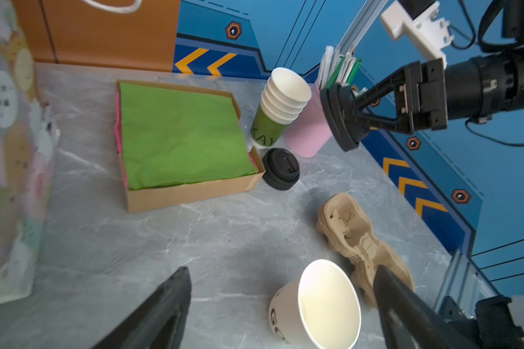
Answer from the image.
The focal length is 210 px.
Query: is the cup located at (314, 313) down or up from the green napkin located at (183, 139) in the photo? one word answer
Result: down
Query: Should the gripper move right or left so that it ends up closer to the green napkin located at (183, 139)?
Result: left
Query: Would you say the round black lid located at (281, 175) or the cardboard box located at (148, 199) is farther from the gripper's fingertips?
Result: the round black lid
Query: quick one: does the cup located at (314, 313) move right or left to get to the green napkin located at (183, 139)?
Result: left
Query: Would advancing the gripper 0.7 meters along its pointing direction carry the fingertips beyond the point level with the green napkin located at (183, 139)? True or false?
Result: true
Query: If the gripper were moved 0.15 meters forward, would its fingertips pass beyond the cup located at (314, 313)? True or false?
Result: true
